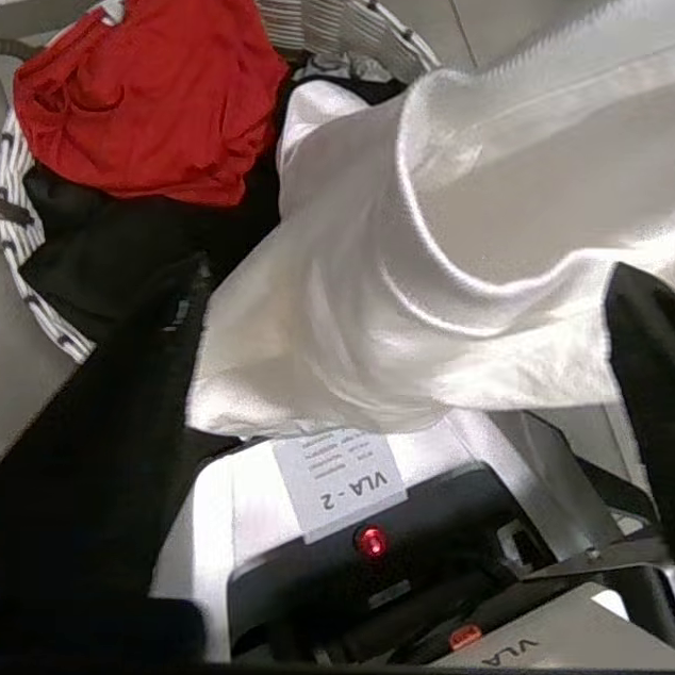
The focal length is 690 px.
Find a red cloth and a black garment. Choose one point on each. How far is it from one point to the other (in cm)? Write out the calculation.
Red cloth: at (145, 95), depth ≈ 49.3 cm
Black garment: at (116, 239), depth ≈ 51.8 cm
Gap in the image plane ≈ 10.5 cm
Depth gap = 51.8 − 49.3 = 2.5 cm
Distance = √(gap in the image plane² + depth gap²) = √(10.5² + 2.5²) = 10.8 cm
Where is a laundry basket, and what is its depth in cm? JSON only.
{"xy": [319, 17], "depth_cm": 60.2}
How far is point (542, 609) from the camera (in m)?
0.42
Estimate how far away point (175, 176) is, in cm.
51.3
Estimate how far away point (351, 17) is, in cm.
58.9
